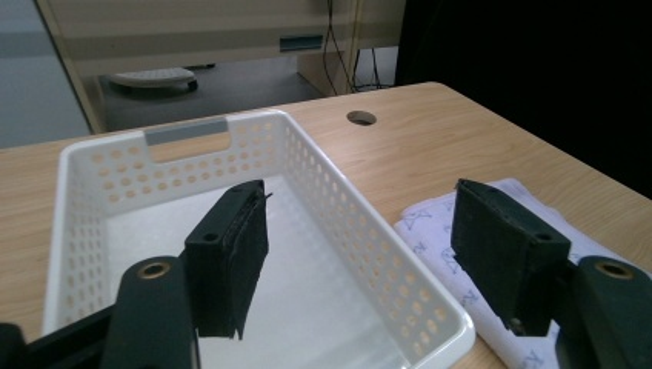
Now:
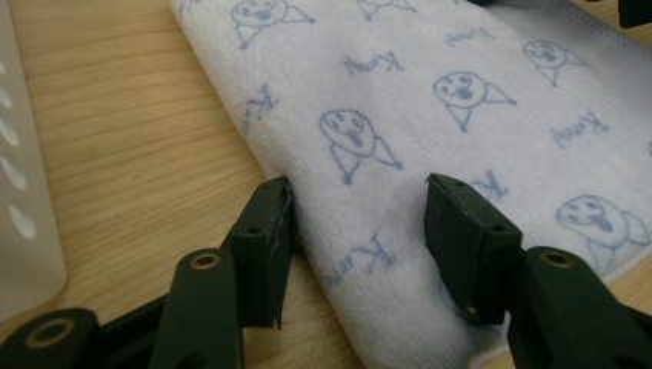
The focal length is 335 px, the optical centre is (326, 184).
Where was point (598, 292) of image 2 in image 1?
on the gripper
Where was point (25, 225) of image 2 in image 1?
[418, 349]
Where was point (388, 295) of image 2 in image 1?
out of view
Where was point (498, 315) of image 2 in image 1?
on the gripper
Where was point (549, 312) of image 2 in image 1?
on the gripper
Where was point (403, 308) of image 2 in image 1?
out of view
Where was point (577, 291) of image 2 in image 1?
on the gripper
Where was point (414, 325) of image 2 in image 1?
out of view
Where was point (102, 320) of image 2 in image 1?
out of view
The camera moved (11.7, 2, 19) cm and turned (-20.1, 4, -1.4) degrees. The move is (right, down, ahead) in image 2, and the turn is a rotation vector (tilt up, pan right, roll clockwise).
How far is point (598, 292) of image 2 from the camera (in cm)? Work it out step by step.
Same point in image 1: it moves with the camera, so can't triangulate
Depth ≈ 5.5 cm
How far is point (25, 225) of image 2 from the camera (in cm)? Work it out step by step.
Same point in image 1: (418, 349)
Lens distortion: small
Corrected for the turn = (418, 349) rotated by (20.1, -4, 1.4) degrees = (383, 220)
Shift in x = 383 - 25 = 358 px
Pixels from centre = 383 - 326 = 57 px
Depth = (focal length · move right - pixels from centre · move ahead) / shift = (335 · 11.7 - 57 · 19) / 358 = (3919.5 - 1083) / 358 = 2836.5 / 358 = 7.9 cm
